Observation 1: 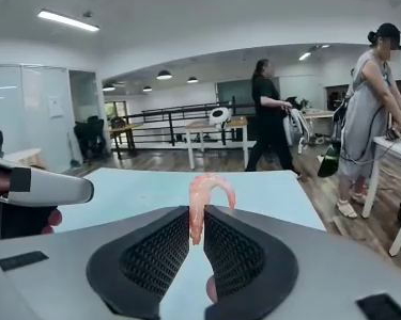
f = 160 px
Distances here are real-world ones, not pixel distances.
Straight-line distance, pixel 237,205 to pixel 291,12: 11.8 ft.
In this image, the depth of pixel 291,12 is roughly 6.6 ft.
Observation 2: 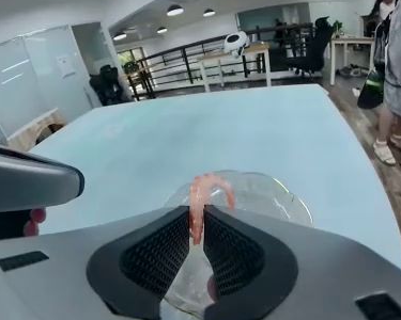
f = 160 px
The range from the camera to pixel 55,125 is 6.3 ft.
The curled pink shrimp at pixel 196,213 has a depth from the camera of 0.4 ft.
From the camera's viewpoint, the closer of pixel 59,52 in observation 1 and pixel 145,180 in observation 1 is pixel 145,180 in observation 1.
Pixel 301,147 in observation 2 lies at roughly 0.8 ft from the camera.
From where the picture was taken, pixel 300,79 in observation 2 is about 7.2 ft away.
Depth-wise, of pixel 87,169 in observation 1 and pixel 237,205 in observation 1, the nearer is pixel 237,205 in observation 1.
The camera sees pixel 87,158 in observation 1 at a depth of 11.2 ft.
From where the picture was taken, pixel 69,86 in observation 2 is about 8.1 ft away.
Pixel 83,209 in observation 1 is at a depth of 2.0 ft.
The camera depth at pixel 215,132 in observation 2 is 1.1 ft.
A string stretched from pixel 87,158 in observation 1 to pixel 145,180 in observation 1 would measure 11.5 ft.
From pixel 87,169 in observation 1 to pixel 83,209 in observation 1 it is 9.9 ft.
